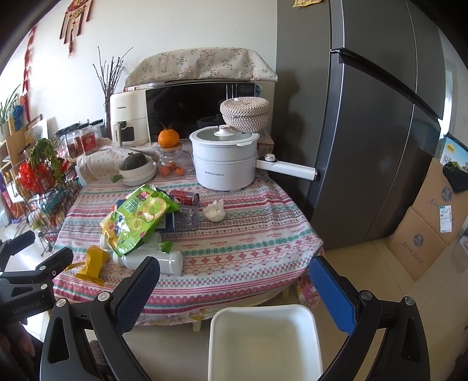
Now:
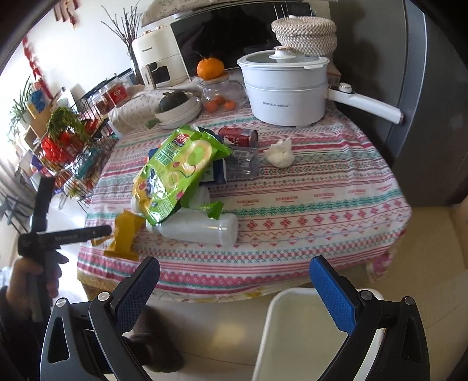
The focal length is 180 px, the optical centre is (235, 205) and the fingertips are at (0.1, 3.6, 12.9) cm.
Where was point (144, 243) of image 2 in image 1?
[109, 273]
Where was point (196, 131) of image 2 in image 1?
[154, 190]
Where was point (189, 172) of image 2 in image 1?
[150, 219]
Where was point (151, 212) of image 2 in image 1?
[119, 246]
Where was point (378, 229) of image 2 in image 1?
[292, 258]
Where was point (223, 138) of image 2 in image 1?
[173, 198]
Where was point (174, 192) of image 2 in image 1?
[138, 233]
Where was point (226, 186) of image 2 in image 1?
[173, 235]
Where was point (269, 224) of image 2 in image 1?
[205, 260]
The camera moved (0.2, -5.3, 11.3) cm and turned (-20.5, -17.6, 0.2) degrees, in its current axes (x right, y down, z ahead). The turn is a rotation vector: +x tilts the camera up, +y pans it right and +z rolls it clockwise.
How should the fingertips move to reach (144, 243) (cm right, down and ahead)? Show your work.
Match in image 1: (109, 273)
Lens distortion: too large to triangulate
Estimated depth ≈ 31.5 cm
Right of the camera ≈ -17.7 cm
Down from the camera ≈ 7.3 cm
From the fingertips = (right, down, depth) - fingertips = (-17.7, 7.3, 31.5) - (0.1, 3.6, 12.9) = (-17.8, 3.7, 18.6) cm
Would closing now pinch that exact spot? no
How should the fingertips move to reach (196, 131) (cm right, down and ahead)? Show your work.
Match in image 1: (154, 190)
Lens distortion: too large to triangulate
Estimated depth ≈ 30.1 cm
Right of the camera ≈ -7.0 cm
Down from the camera ≈ -13.4 cm
From the fingertips = (right, down, depth) - fingertips = (-7.0, -13.4, 30.1) - (0.1, 3.6, 12.9) = (-7.1, -17.0, 17.2) cm
Would closing now pinch that exact spot? no
